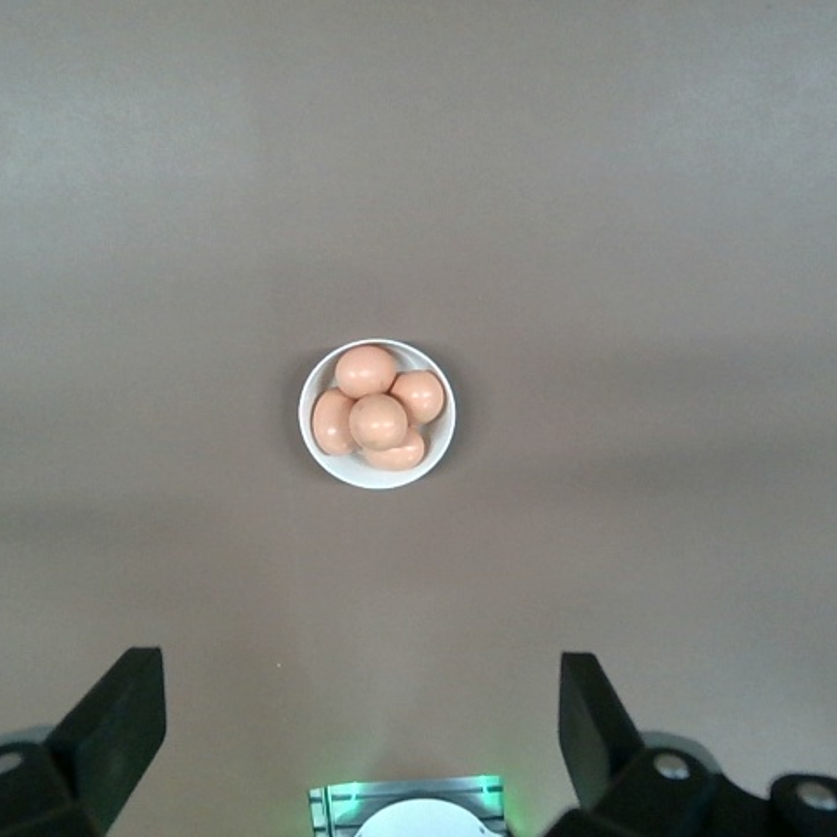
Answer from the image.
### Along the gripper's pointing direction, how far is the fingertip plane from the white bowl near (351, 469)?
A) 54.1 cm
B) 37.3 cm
B

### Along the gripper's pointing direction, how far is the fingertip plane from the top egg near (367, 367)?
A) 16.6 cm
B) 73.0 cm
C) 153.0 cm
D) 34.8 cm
D

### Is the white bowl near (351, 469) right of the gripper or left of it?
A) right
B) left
B

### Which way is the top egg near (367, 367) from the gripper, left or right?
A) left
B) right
A

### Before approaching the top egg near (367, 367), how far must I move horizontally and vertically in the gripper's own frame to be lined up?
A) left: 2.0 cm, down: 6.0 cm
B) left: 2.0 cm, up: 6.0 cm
B

